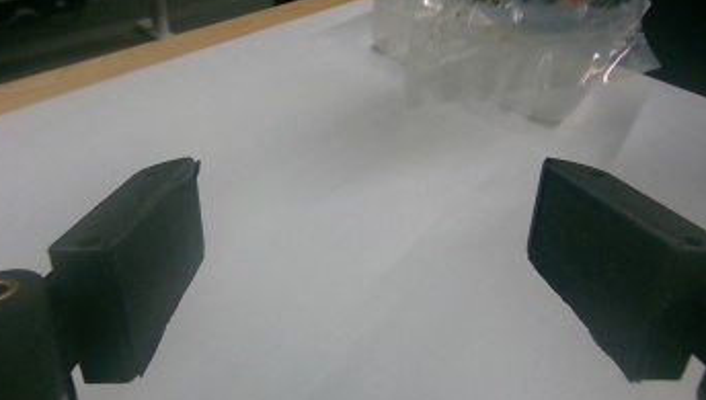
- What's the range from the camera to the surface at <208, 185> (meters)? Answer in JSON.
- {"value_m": 0.290}
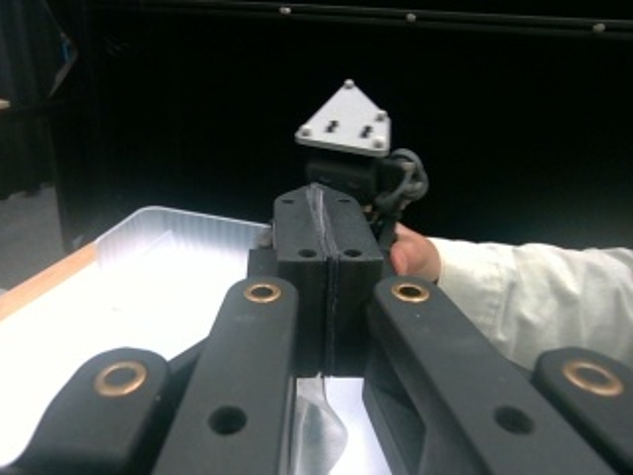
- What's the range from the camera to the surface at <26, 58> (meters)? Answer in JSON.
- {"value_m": 2.155}
